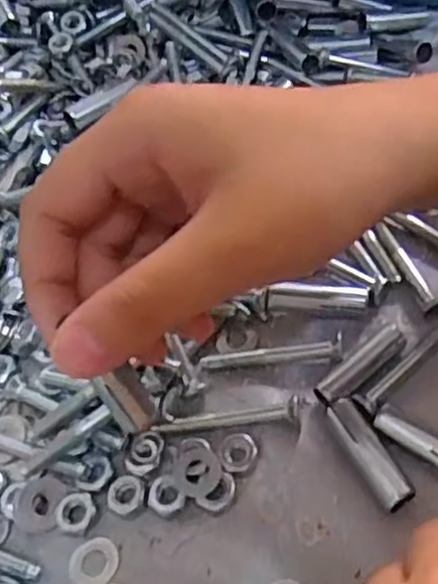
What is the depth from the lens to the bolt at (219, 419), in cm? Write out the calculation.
Edges: (154, 431), (304, 401)
Real size across the line of sight ≈ 5.6 cm
Apparent size = √((304 - 154)² + (431 - 401)²) = 153 px
Focal length ≈ 700 px
Distance = focal length × real size / apparent size = 700 × 5.6 / 153 = 25.6 cm
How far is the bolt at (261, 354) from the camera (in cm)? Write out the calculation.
Edges: (201, 368), (341, 348)
Real size across the line of sight ≈ 5.4 cm
Apparent size = √((341 - 201)² + (368 - 348)²) = 141 px
Distance = focal length × real size / apparent size = 700 × 5.4 / 141 = 26.8 cm
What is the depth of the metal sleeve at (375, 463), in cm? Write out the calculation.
Edges: (332, 403), (402, 505)
Real size across the line of sight ≈ 4.3 cm
Apparent size = √((402 - 332)² + (505 - 403)²) = 124 px
Distance = focal length × real size / apparent size = 700 × 4.3 / 124 = 24.3 cm
